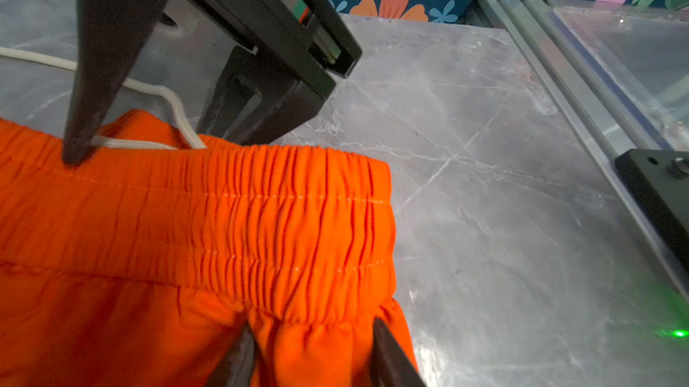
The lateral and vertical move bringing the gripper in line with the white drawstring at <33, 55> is 19.1 centimeters to the left and 8.0 centimeters up.
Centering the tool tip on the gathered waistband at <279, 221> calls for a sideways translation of 1.1 centimeters to the left.
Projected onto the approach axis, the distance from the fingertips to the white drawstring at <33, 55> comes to 14.0 centimeters.
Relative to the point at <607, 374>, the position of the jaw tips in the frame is higher.
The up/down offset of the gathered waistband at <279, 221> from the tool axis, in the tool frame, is 3.6 centimeters up.
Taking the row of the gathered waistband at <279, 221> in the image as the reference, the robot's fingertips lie below it.
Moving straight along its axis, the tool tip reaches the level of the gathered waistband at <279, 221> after 1.4 centimeters.
